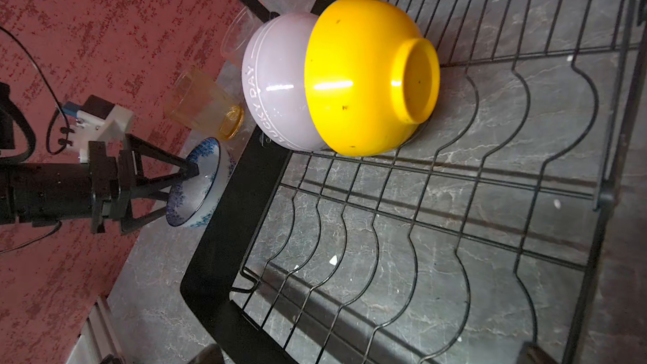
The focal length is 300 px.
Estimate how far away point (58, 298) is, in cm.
55.4
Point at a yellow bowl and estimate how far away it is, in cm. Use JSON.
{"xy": [372, 62], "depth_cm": 18.5}
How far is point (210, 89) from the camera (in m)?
0.45
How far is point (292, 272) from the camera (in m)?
0.29
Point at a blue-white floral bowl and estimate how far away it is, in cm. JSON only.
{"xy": [189, 198], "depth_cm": 42.1}
